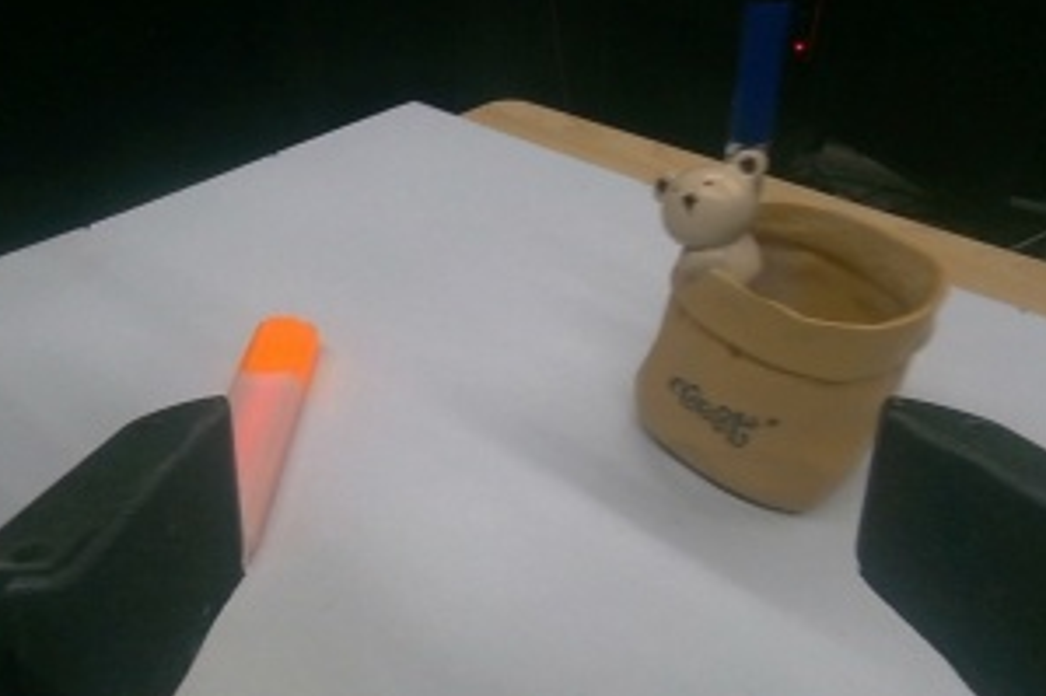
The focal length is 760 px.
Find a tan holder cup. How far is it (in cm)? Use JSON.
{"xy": [771, 372], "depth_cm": 22.2}
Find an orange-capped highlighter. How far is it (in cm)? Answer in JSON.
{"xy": [271, 375], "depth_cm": 28.8}
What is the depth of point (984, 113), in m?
1.49
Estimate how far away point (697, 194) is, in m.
0.22
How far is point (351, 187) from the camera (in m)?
0.45
